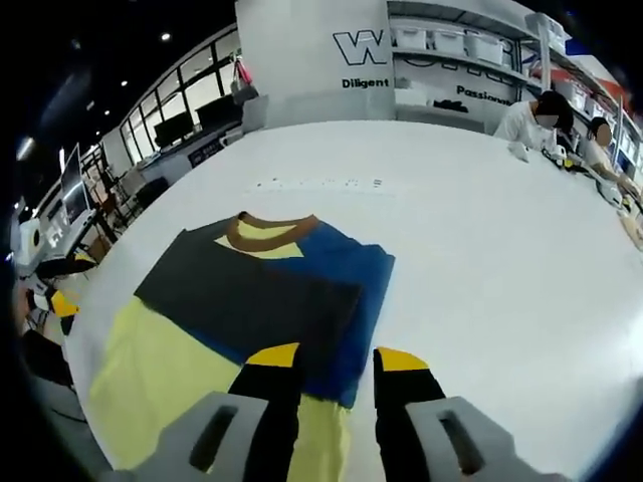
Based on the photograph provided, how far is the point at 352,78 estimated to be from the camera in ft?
5.800

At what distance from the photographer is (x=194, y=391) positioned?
0.130 meters

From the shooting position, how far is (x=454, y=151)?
43.8cm

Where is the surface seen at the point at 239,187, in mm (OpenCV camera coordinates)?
(-200, -137, 407)

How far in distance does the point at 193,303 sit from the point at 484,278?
31.8cm

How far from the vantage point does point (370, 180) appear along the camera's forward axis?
0.344 metres

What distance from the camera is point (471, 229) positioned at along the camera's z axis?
0.759 feet

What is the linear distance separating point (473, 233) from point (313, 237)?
0.663 feet

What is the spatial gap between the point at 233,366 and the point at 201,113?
4006mm

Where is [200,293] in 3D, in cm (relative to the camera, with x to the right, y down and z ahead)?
(-15.3, 4.9, 20.6)

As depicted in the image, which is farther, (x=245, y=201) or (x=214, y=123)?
(x=214, y=123)

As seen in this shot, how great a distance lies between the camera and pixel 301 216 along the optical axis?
29.1 cm

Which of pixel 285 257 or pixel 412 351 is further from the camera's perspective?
pixel 285 257

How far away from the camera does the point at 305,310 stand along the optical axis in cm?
17.9

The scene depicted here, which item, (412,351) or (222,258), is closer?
(412,351)

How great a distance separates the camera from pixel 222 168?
0.550 metres

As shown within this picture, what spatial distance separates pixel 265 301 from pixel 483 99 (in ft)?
8.991

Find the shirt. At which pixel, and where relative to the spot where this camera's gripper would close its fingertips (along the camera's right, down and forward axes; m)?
(271, 291), offset (-0.072, -0.016, 0.072)
